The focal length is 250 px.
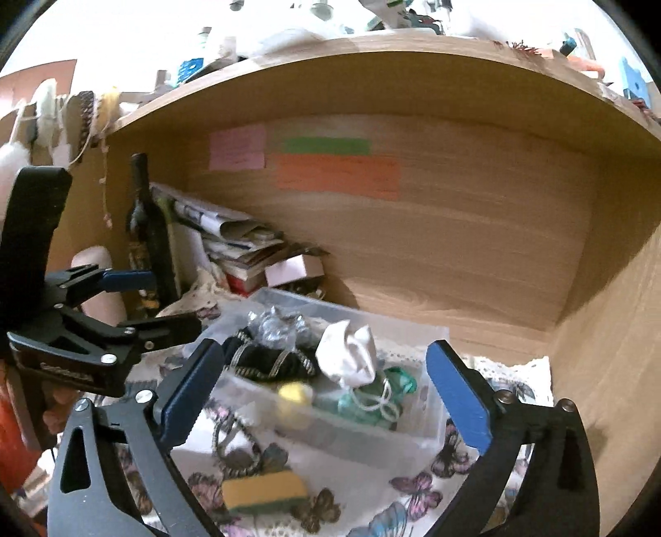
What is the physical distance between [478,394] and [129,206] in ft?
1.826

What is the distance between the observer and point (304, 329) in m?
0.303

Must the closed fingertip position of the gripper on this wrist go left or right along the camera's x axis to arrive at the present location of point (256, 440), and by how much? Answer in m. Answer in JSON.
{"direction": "left", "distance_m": 0.069}

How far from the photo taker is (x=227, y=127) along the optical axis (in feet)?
1.350

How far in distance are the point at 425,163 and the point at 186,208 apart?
0.366 m

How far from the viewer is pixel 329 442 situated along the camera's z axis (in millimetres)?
190

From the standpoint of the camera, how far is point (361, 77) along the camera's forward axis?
0.540ft

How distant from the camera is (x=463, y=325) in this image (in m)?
0.375

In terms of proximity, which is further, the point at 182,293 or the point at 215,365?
the point at 182,293

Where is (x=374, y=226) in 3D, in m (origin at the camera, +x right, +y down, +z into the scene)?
(0.078, -0.074, 0.383)

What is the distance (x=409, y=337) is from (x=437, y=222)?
0.168m

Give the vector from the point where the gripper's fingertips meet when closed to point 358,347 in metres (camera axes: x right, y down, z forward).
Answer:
(0.031, 0.032, 0.104)

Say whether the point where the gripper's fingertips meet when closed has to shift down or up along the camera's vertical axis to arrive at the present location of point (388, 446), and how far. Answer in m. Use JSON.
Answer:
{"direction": "down", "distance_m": 0.097}

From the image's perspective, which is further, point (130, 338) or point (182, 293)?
point (182, 293)

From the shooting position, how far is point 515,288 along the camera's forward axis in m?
0.314

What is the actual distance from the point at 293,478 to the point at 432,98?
14.56 inches

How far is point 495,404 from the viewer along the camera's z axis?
61mm

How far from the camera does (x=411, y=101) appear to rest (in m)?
0.225

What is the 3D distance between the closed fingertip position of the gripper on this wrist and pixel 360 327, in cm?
20.6

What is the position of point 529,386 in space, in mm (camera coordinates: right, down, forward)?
(282, 155, 240)

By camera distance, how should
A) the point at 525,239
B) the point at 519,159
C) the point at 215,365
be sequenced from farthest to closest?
the point at 525,239 → the point at 519,159 → the point at 215,365

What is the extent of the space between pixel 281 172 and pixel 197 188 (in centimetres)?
23.3

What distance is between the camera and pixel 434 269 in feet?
1.202

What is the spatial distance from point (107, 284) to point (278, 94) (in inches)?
9.93

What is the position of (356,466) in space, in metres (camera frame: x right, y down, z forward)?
(0.030, 0.181, 0.189)

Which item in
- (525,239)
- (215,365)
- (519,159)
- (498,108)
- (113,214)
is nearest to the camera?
(215,365)
